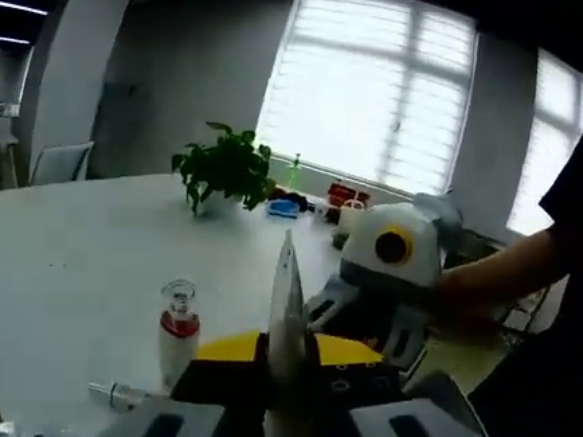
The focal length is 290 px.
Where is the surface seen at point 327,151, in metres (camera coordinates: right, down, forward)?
(0.315, -0.591, 2.448)

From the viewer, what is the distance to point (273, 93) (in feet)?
8.112

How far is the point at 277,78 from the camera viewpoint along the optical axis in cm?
243.7

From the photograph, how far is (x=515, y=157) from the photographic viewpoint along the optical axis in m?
1.876

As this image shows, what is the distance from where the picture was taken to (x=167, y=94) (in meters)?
2.695

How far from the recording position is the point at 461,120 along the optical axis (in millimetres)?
2038

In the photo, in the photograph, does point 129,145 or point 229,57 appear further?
point 129,145

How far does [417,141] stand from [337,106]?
75.7cm

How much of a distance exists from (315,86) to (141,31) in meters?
2.464

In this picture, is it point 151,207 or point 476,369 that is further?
point 476,369

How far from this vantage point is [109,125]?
9.718 feet

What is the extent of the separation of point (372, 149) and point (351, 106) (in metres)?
0.422

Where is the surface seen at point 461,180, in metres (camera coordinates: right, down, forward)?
(1.432, -0.302, 2.071)

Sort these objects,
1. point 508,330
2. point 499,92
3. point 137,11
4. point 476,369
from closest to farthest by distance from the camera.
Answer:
point 476,369 < point 499,92 < point 508,330 < point 137,11

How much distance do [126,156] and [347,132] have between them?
8.346ft

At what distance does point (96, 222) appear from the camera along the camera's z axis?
69.7 cm

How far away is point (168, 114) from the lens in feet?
8.946
